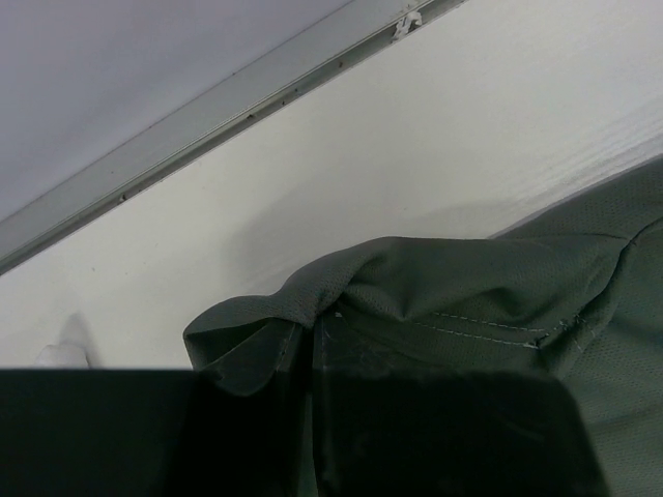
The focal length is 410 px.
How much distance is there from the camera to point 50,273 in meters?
0.217

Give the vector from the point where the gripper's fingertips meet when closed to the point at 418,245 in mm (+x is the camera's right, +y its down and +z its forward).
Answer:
(40, -20, 7)

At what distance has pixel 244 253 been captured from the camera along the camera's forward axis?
19.2 cm

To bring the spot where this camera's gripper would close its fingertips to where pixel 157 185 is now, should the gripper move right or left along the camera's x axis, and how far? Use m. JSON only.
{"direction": "left", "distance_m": 0.079}

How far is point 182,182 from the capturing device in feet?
0.653

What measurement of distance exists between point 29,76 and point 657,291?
0.808ft

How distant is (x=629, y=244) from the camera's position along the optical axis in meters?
0.147

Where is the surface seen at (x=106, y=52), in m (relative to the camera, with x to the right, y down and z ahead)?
(-0.086, -0.079, 0.156)

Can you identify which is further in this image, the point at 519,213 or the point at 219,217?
the point at 219,217

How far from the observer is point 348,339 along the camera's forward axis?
0.318 feet

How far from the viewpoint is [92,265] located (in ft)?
0.692

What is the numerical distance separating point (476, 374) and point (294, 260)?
15.5 cm

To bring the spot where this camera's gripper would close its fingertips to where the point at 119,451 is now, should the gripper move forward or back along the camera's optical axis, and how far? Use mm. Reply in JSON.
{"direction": "back", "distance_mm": 117}

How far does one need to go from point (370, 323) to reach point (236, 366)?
0.080m

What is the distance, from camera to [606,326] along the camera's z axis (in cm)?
15.1

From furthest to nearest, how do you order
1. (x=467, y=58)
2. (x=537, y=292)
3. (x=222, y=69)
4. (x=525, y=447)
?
(x=222, y=69) → (x=467, y=58) → (x=537, y=292) → (x=525, y=447)

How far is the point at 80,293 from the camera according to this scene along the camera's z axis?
21.3cm

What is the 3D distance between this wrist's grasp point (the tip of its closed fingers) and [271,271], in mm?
46

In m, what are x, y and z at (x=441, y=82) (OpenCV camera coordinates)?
(0.049, -0.073, 0.171)

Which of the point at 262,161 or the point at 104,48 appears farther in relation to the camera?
the point at 262,161

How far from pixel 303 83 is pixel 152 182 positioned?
0.090 m

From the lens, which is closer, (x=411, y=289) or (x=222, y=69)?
(x=411, y=289)

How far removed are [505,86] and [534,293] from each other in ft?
0.280

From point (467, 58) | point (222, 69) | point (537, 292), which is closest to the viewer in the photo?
point (537, 292)

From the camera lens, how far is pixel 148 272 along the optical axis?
0.669 ft

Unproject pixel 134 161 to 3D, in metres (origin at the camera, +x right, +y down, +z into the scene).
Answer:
(-0.099, -0.048, 0.206)
